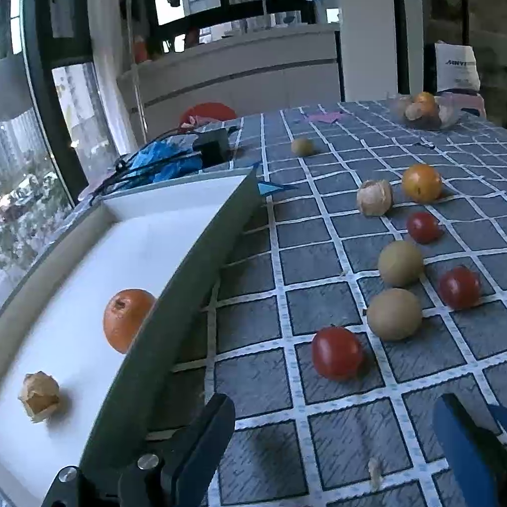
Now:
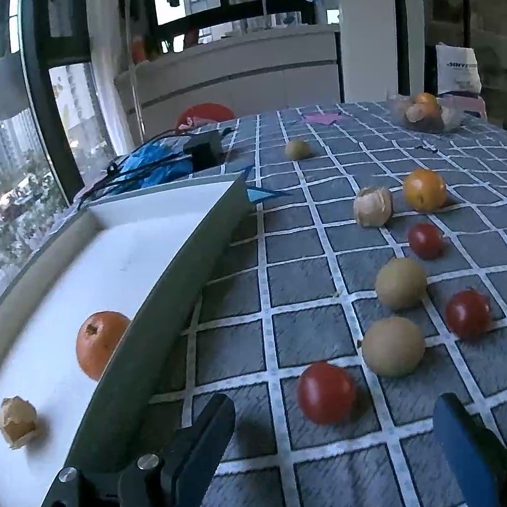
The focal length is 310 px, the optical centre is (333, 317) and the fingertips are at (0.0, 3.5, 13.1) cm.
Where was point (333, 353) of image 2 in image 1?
[341, 322]
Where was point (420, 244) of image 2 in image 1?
[418, 230]
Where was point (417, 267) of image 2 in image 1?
[415, 250]
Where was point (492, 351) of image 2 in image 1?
[483, 321]
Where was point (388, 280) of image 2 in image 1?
[389, 260]
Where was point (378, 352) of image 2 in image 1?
[381, 322]
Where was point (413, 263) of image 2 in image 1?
[411, 246]
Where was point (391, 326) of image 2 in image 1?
[392, 298]
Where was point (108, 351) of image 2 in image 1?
[135, 324]
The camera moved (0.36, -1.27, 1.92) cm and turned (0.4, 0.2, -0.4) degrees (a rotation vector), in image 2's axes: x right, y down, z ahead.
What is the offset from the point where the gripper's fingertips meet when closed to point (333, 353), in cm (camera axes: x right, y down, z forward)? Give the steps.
Match in image 1: (341, 322)
Lens distortion: small
Corrected for the turn = (341, 322) rotated by (-0.4, -0.2, 0.4) degrees = (340, 324)
Parallax in y = 324 - 353 = -29 px
Pixels from centre = 324 - 317 = 7 px
Depth = (focal length * move down - pixels from centre * move ahead) / parallax = (310 * (-1.27) - 7 * 1.92) / (-29) = (-393.7 - 13.44) / (-29) = -407.14 / (-29) = 14.0 cm
Right of the camera = (x - centre x) * depth / focal length = (333 - 333) * 14.0 / 310 = 0.0 cm
Down from the camera = (y - centre y) * depth / focal length = (353 - 317) * 14.0 / 310 = 1.6 cm
Offset = (right, down, depth) - fingertips = (0.0, 1.6, 14.0) - (0.0, 3.5, 13.1) = (0.0, -1.9, 0.9) cm
Is that point where the fingertips would close? maybe
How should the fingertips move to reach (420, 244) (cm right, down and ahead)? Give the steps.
Match in image 1: (418, 230)
Lens distortion: too large to triangulate
Depth by eye: about 17.8 cm
Right of the camera: about 5.3 cm
Down from the camera: about -4.4 cm
Offset = (right, down, depth) - fingertips = (5.3, -4.4, 17.8) - (0.0, 3.5, 13.1) = (5.3, -7.9, 4.7) cm
Is that point where the fingertips would close? no
